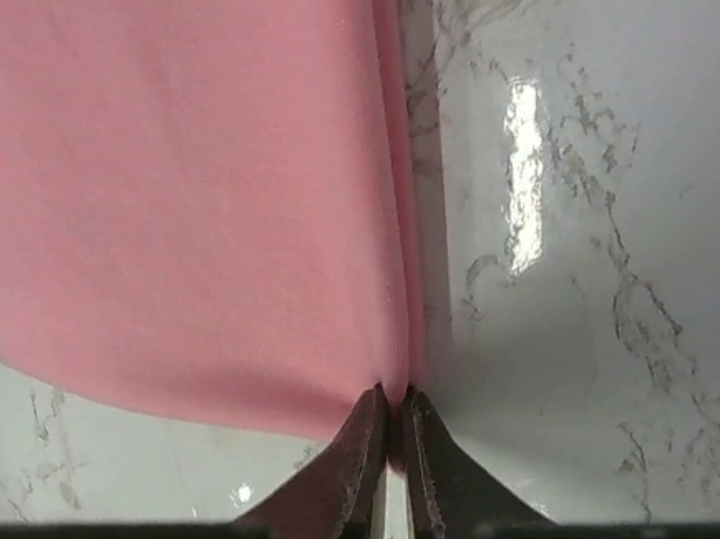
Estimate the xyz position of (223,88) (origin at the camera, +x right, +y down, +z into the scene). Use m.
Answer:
(-0.028, -0.038, 0.141)

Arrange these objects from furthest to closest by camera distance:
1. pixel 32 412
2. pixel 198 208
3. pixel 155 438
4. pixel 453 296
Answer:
pixel 32 412 → pixel 155 438 → pixel 198 208 → pixel 453 296

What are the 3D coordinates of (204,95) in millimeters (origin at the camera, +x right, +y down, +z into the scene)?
(-33, -37, 144)

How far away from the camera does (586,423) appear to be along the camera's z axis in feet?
0.41

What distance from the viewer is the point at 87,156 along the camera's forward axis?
0.559 feet

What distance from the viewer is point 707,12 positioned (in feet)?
0.31

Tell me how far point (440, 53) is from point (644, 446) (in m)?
0.08

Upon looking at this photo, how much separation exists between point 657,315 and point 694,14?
0.05m

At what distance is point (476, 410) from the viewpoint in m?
0.14

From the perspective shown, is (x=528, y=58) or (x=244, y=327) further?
(x=244, y=327)

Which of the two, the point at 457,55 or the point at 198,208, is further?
the point at 198,208

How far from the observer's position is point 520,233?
122 mm

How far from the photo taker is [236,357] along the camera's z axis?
6.58 inches

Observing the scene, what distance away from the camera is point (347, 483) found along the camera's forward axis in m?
0.10

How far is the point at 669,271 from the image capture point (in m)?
0.11

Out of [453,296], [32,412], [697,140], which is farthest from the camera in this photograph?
[32,412]

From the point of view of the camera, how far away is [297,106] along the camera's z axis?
0.13 meters

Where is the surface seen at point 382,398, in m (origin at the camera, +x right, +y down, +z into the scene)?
(0.005, 0.028, 0.141)

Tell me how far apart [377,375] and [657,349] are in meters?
0.06

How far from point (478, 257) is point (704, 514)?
67 millimetres

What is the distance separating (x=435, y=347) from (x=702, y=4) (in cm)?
8.1

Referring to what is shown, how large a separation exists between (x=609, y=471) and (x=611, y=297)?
0.125ft

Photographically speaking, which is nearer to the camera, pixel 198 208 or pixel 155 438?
pixel 198 208
